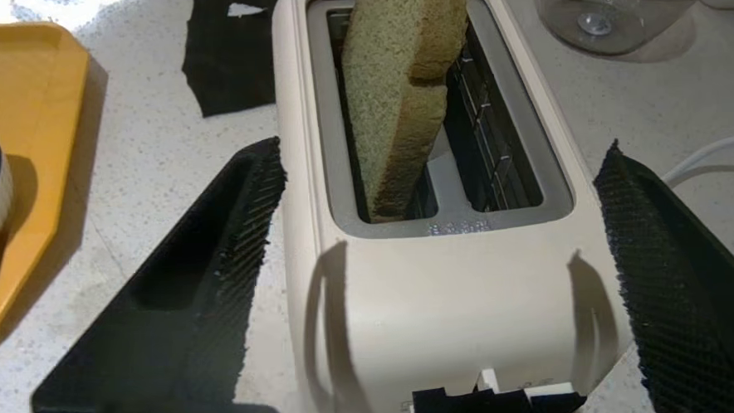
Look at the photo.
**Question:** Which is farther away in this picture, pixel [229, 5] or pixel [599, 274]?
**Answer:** pixel [229, 5]

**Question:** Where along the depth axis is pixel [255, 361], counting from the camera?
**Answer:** 31.5 cm

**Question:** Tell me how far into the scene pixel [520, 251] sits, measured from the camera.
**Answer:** 16.5 cm

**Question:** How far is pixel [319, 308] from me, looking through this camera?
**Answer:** 16.0 cm

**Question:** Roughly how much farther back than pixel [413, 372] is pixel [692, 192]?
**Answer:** 27.2 cm

